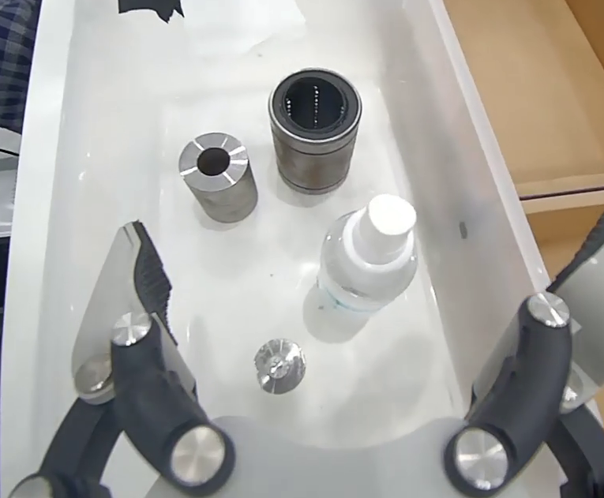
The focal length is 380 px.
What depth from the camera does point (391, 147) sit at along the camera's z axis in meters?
0.27

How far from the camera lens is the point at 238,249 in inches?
9.95

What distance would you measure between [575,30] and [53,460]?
0.45 m

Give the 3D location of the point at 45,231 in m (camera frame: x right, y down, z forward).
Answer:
(-0.163, -0.012, 0.258)

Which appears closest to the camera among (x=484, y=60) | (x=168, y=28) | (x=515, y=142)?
(x=168, y=28)

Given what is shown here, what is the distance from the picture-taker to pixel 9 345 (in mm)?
240

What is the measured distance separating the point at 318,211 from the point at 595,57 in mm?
298

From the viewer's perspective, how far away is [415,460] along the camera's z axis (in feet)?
0.20

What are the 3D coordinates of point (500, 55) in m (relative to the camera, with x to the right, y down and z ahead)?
(0.170, -0.168, 0.288)

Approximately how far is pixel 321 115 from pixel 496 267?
134 millimetres

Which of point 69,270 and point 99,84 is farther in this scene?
point 99,84

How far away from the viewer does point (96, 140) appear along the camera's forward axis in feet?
0.65

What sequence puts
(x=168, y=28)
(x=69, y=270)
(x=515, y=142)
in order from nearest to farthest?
1. (x=69, y=270)
2. (x=168, y=28)
3. (x=515, y=142)

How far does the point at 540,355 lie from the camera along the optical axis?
0.237 ft

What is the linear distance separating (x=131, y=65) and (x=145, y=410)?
0.788ft

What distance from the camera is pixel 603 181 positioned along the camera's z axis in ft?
0.61

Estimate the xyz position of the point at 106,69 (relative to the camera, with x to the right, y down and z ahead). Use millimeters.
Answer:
(-112, -102, 216)

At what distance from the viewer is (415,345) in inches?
9.22

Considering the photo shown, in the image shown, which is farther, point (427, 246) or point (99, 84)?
point (427, 246)

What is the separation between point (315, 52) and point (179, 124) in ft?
0.36

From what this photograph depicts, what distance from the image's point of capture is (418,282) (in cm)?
24.3

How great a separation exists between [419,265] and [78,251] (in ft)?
0.61
